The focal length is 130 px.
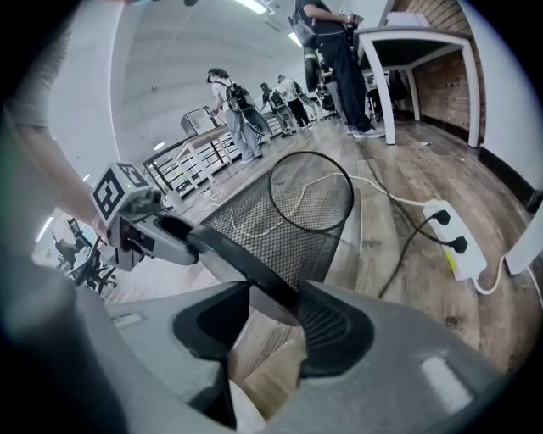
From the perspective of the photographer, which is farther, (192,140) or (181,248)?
(192,140)

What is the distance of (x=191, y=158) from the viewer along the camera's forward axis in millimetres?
2374

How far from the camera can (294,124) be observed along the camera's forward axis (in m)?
3.14

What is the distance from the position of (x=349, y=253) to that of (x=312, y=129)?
3052 mm

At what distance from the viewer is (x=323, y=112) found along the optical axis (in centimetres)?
359.3

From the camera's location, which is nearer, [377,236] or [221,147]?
[377,236]

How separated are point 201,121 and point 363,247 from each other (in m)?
2.77

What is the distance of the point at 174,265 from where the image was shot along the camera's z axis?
0.57m

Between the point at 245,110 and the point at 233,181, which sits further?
the point at 245,110

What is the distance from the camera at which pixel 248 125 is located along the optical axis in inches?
66.80

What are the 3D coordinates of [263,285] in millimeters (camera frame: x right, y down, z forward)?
(-7, 52, 93)

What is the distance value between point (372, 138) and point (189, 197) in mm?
2514

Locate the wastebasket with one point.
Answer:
(288, 228)

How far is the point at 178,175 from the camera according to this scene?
2219mm

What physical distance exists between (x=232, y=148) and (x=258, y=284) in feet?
12.60

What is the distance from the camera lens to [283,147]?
184.5 cm

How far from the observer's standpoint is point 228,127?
1730mm

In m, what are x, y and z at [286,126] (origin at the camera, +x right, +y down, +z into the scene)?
(0.376, -2.549, 3.084)

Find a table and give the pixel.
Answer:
[407,43]
